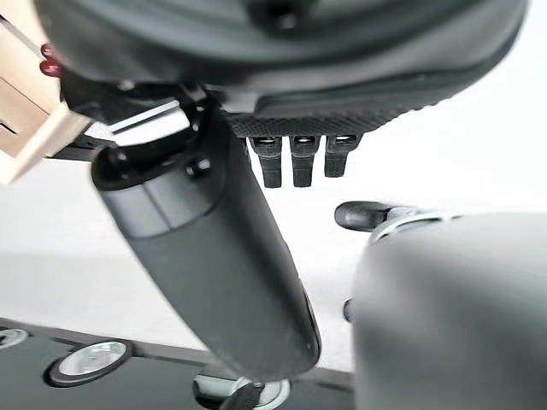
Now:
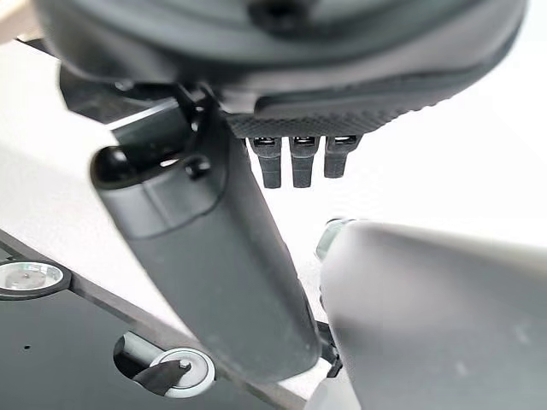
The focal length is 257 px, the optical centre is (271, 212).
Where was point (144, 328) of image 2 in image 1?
[212, 368]
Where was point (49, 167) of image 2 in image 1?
[83, 257]
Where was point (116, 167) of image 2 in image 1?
on the gripper
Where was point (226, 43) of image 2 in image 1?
on the gripper
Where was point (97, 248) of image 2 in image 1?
[145, 310]
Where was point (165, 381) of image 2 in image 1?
[246, 403]
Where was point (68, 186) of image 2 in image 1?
[104, 266]
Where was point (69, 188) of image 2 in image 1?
[105, 267]
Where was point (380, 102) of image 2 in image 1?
on the gripper
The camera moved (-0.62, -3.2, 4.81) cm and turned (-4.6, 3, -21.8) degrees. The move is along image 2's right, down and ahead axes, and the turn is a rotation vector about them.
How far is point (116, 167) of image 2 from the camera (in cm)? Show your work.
Match in image 1: it moves with the camera, so can't triangulate
Depth ≈ 5.8 cm
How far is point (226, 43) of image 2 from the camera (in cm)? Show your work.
Match in image 1: it moves with the camera, so can't triangulate
Depth ≈ 4.5 cm
